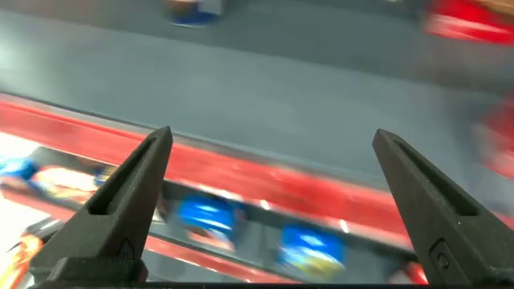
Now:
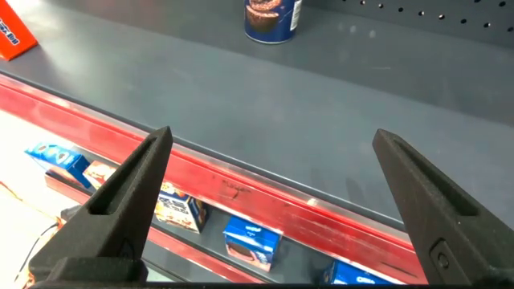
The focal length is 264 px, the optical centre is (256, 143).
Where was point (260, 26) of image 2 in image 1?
[184, 11]
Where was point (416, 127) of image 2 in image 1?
[325, 87]
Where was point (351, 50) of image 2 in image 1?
[271, 27]
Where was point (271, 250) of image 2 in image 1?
[225, 228]
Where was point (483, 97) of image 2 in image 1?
[386, 58]
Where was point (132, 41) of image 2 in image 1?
[58, 34]
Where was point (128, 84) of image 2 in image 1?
[52, 73]
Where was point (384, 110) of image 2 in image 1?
[297, 75]
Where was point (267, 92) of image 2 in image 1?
[188, 69]
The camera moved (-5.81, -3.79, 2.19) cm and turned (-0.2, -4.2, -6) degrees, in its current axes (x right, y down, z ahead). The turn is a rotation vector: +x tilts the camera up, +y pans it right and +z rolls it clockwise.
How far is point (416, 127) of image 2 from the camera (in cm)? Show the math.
Same point in image 1: (325, 87)
Lens distortion: small
Without the rotation = (325, 87) rotated by (0.2, 4.2, 6) degrees = (352, 93)
Shift in x = 352 - 416 = -64 px
Pixels from centre = 352 - 256 = 96 px
Depth = (focal length * move right - pixels from centre * move ahead) / shift = (264 * (-5.81) - 96 * 2.19) / (-64) = (-1533.84 - 210.24) / (-64) = -1744.08 / (-64) = 27.3 cm
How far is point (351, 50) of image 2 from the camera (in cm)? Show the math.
Same point in image 1: (271, 27)
Lens distortion: small
Without the rotation = (271, 27) rotated by (0.2, 4.2, 6) degrees = (303, 28)
Shift in x = 303 - 351 = -48 px
Pixels from centre = 303 - 256 = 47 px
Depth = (focal length * move right - pixels from centre * move ahead) / shift = (264 * (-5.81) - 47 * 2.19) / (-48) = (-1533.84 - 102.93) / (-48) = -1636.77 / (-48) = 34.1 cm
